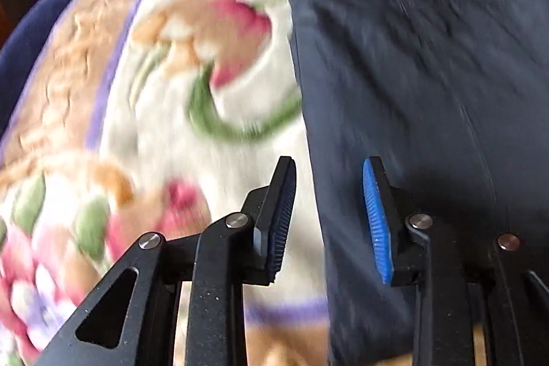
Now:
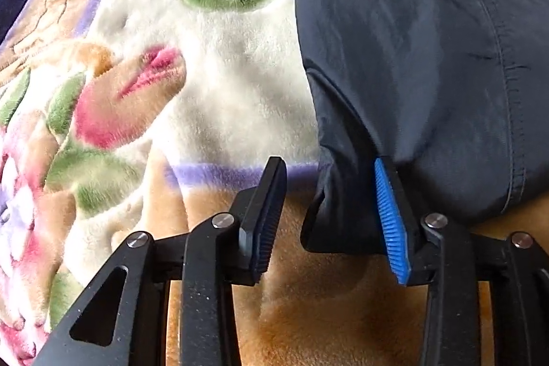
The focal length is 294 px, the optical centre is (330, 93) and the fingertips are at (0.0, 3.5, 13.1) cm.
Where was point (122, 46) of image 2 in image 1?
[140, 175]
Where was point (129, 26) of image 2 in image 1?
[142, 151]
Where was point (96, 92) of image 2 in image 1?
[126, 228]
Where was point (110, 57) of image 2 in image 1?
[130, 186]
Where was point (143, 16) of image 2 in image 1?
[155, 142]
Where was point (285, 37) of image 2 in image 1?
[300, 182]
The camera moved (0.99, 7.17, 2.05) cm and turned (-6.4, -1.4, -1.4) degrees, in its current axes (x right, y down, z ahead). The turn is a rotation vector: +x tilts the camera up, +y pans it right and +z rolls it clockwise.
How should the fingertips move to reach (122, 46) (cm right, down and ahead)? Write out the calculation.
Match in image 1: (140, 175)
Lens distortion: too large to triangulate
Depth ≈ 17.2 cm
Right of the camera ≈ -15.1 cm
Down from the camera ≈ -3.4 cm
Offset = (right, down, depth) − fingertips = (-15.1, -3.4, 17.2) − (0.0, 3.5, 13.1) = (-15.1, -6.9, 4.1) cm
If I closed now, would that point be between the fingertips? no
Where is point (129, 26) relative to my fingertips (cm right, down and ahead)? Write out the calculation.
Match in image 1: (142, 151)
Lens distortion: too large to triangulate
Depth ≈ 18.3 cm
Right of the camera ≈ -15.4 cm
Down from the camera ≈ -5.2 cm
Offset = (right, down, depth) − fingertips = (-15.4, -5.2, 18.3) − (0.0, 3.5, 13.1) = (-15.4, -8.7, 5.2) cm
If I closed now, would that point be between the fingertips? no
